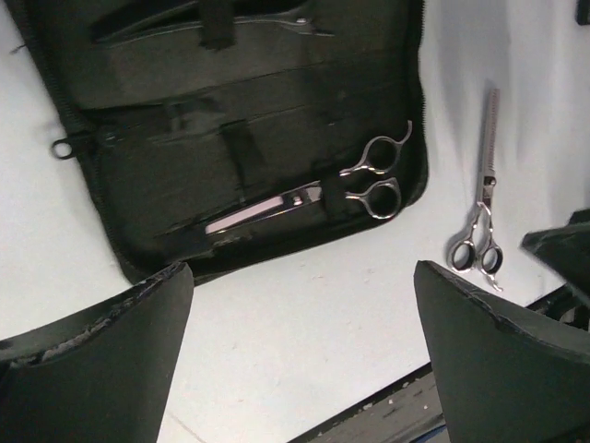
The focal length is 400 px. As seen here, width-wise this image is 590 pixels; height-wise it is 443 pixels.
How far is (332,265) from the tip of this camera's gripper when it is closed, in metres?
0.131

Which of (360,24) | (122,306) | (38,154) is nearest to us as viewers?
(122,306)

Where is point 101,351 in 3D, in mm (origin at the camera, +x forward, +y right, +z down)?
(85, -41, 28)

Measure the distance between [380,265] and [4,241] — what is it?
230 millimetres

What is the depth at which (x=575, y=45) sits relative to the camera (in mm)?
325

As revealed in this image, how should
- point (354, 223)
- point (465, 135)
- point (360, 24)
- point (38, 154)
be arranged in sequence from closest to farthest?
1. point (38, 154)
2. point (360, 24)
3. point (354, 223)
4. point (465, 135)

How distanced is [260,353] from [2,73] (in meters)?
0.213

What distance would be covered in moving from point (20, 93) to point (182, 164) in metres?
0.083

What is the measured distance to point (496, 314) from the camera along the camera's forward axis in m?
0.090

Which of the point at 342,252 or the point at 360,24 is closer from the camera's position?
the point at 360,24

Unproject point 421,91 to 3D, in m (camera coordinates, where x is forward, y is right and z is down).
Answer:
(0.264, 0.086, -0.087)

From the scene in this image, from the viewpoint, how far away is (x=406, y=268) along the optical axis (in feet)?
0.987

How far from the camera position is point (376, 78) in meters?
0.257

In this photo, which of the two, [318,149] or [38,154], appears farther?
[318,149]

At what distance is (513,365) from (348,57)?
0.692 feet

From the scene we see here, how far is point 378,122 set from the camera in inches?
10.40

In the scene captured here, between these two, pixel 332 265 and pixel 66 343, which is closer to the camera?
pixel 66 343

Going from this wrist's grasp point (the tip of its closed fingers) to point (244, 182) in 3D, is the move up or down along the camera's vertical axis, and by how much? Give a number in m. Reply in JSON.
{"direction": "up", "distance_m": 0.043}

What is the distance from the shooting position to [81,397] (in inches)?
3.07

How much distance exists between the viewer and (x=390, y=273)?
0.297 meters

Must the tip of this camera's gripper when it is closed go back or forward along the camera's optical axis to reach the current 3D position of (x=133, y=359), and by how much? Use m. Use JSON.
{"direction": "back", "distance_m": 0.048}

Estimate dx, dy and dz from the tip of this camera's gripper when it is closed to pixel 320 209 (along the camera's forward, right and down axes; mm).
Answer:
(107, 14, -27)

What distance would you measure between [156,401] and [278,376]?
173 mm

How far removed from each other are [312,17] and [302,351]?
8.48 inches

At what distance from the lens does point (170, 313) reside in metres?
0.127

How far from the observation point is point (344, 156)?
259 millimetres

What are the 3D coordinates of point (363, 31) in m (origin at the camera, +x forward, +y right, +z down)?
(0.237, 0.041, -0.114)
